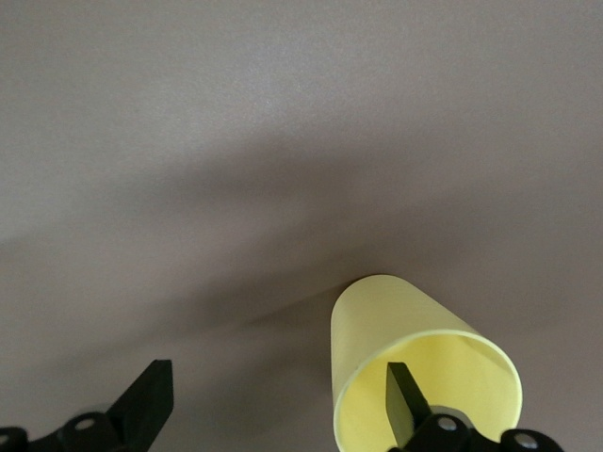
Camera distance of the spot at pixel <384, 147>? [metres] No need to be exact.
0.20 m.
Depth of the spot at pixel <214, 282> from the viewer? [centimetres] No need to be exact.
21 cm.
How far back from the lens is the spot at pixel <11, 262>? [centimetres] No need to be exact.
20 cm.
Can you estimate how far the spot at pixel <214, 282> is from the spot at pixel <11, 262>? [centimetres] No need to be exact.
11 cm.
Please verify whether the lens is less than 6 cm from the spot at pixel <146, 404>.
No.
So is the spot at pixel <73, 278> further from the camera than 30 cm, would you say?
No.
